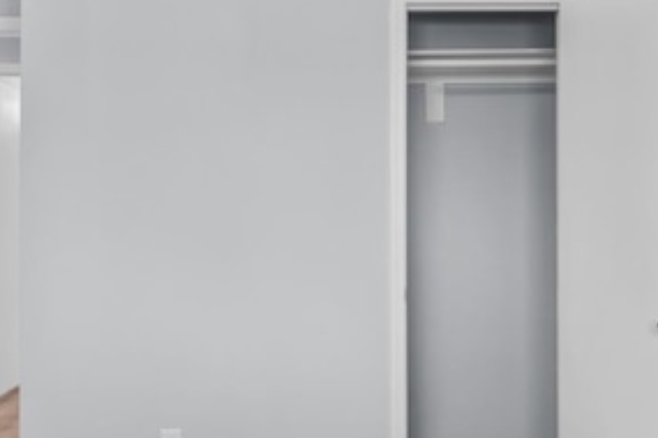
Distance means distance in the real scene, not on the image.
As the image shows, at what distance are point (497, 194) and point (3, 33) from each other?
2.47 meters

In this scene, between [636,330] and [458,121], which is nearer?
[636,330]

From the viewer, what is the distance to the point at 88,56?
9.66 ft

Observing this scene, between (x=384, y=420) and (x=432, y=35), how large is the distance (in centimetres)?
179

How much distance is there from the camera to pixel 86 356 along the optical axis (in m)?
2.99

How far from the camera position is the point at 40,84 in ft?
9.62

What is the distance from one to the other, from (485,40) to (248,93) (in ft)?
4.44

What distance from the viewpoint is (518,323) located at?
4063 millimetres

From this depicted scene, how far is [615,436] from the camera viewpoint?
2814 millimetres

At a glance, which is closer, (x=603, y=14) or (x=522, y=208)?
(x=603, y=14)

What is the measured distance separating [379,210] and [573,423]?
104cm

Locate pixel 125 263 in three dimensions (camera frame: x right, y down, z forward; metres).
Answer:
(-0.78, 0.17, 3.00)

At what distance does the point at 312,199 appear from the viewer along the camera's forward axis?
3.07m

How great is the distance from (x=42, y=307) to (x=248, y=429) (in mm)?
911

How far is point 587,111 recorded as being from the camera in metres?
2.94

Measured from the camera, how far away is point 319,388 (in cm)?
309

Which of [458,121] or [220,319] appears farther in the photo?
[458,121]

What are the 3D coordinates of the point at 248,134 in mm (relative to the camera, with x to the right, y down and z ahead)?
(-315, -325, 3032)

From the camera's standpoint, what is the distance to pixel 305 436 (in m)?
3.08

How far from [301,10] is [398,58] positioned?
41 cm

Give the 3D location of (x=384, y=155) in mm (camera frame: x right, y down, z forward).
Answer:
(204, -246, 3081)
